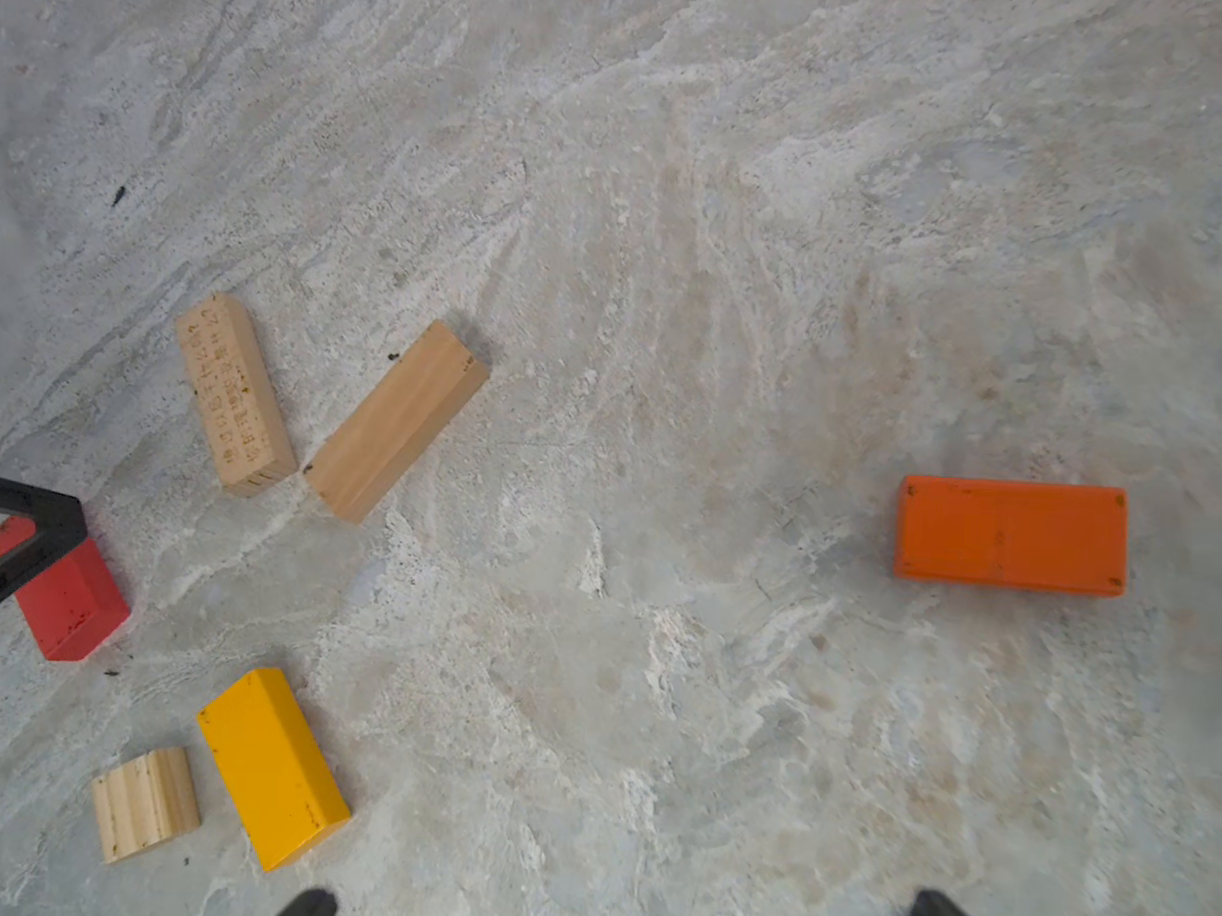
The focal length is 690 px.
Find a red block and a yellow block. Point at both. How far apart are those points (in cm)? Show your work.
Red block: at (69, 600), depth ≈ 26.9 cm
Yellow block: at (253, 723), depth ≈ 24.7 cm
Gap across the image ≈ 9.3 cm
Depth gap = 26.9 − 24.7 = 2.2 cm
Straight-line distance = √(gap across the image² + depth gap²) = √(9.3² + 2.2²) = 9.6 cm
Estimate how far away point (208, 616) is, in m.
0.274
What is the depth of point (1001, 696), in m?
0.217
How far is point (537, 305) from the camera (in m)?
0.268
